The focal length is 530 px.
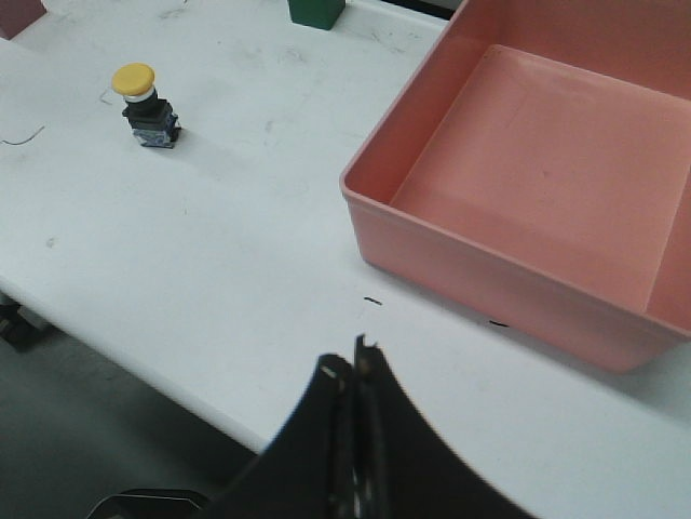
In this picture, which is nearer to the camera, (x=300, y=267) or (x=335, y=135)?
(x=300, y=267)

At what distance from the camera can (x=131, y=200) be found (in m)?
0.491

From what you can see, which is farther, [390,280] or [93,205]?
[93,205]

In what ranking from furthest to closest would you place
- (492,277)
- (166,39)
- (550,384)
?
(166,39)
(550,384)
(492,277)

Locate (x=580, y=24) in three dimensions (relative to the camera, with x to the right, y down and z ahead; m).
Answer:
(0.225, -0.209, 0.506)

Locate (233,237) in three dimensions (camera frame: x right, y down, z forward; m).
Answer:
(-0.095, -0.008, 0.464)

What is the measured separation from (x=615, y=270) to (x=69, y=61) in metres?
0.594

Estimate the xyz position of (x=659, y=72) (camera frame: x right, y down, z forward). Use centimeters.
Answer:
(29.8, -16.3, 50.5)

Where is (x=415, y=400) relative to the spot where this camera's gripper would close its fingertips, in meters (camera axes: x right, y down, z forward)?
(0.049, 0.078, 0.265)

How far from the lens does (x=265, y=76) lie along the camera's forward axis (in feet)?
1.867

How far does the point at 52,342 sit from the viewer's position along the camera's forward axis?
1224mm

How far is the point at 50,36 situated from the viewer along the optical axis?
624mm

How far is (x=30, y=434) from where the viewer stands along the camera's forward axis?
1.117m

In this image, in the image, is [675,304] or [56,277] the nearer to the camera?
[675,304]

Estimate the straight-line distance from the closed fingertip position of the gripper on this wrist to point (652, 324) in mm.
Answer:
252

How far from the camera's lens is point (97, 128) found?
1.776ft

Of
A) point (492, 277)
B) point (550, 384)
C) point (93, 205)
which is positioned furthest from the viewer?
point (93, 205)

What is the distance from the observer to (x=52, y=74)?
0.588m

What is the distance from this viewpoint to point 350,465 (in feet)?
0.286

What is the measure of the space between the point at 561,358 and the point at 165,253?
32.8cm

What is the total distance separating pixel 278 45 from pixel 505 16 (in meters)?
0.242

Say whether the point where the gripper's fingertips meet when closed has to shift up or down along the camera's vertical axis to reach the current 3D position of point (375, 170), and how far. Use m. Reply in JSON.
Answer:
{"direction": "up", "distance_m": 0.091}

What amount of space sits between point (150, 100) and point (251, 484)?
1.529 feet

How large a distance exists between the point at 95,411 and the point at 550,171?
1050 mm

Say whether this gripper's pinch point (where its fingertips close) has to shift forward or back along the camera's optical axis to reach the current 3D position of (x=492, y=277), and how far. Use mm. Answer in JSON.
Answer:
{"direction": "forward", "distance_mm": 233}

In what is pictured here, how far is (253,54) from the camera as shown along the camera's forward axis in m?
0.588

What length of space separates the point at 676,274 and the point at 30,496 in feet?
3.873
